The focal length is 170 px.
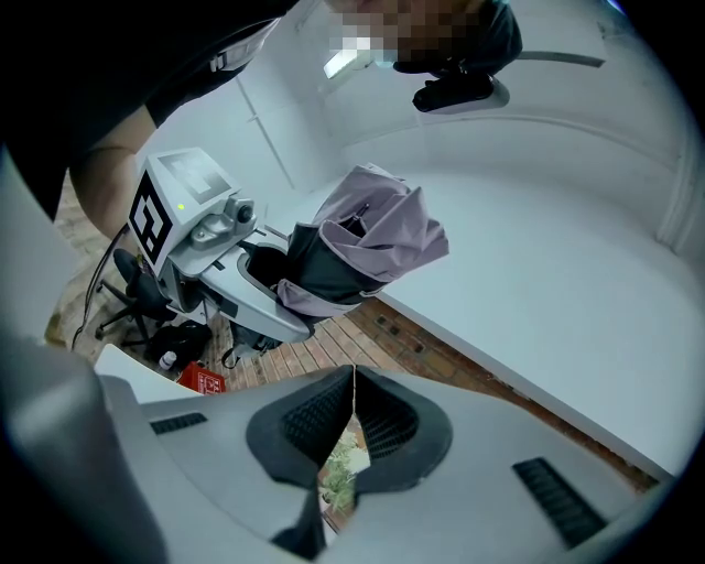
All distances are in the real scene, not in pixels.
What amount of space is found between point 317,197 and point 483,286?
7.038 feet

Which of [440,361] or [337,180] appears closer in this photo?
[440,361]

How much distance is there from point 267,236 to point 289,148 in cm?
276.1

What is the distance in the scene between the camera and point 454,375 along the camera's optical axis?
0.440m

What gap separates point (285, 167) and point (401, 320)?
2633 mm

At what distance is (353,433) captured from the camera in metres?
0.405

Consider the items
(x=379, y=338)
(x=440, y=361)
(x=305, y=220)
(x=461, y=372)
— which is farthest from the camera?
(x=305, y=220)

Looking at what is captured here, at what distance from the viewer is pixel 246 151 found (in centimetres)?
165.9

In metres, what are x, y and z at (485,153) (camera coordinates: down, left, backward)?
(-1.133, -1.145, -1.006)

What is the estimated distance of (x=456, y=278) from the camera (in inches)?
20.18

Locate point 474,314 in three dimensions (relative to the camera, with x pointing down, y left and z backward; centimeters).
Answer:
(9.2, -34.1, -41.0)

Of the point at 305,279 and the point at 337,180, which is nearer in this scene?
the point at 305,279

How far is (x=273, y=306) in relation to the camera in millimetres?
125

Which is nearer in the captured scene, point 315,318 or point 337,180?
point 315,318

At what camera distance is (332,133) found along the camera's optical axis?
2148 millimetres

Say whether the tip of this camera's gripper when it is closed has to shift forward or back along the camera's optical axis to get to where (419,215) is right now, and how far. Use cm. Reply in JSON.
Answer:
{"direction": "back", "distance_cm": 2.0}

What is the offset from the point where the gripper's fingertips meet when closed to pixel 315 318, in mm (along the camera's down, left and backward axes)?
(-23, 26, -27)

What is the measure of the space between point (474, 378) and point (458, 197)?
0.973m

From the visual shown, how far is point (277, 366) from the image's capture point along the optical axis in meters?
0.673

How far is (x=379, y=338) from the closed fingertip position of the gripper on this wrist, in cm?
55.1

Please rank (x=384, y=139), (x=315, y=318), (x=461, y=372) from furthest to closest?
(x=384, y=139)
(x=461, y=372)
(x=315, y=318)

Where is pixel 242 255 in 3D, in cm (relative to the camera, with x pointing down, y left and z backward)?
(-2.5, 10.2, -13.3)

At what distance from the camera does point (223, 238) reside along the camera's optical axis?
117mm

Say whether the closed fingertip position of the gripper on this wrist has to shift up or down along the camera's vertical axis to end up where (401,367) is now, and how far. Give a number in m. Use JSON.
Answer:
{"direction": "down", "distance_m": 0.238}

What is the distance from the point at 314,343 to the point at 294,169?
2567 mm

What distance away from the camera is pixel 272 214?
2.268 m

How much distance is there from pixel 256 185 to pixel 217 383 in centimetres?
242.2
